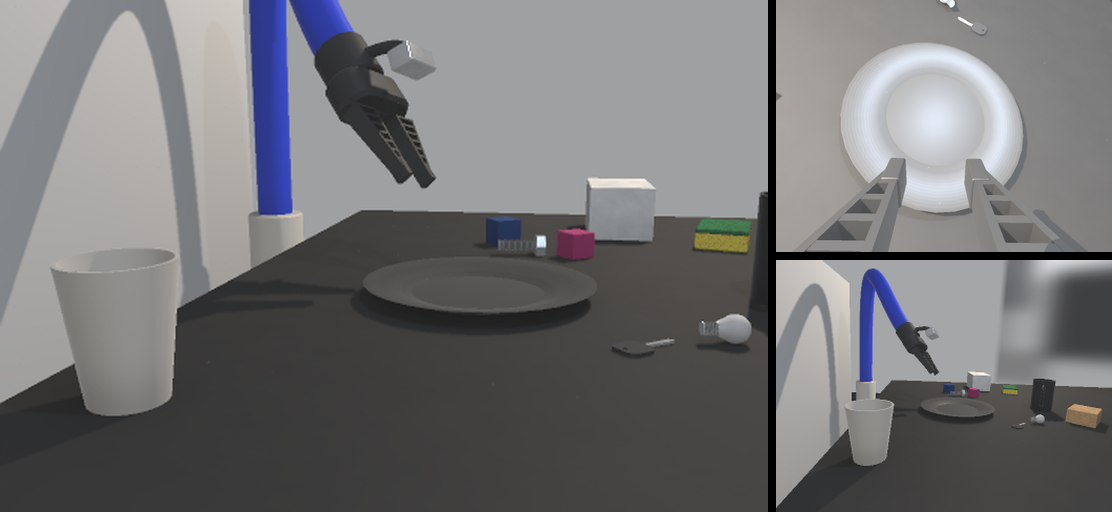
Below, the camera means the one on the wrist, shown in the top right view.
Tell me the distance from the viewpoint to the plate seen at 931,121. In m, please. 0.247 m.
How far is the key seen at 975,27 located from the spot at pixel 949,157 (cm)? 25.0 cm.
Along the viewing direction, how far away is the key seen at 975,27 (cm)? 34.1 cm.
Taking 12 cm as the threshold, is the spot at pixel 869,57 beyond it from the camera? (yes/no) Yes.
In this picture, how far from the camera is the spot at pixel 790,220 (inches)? 6.9 in.
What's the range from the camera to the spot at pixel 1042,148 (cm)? 27.8 cm.
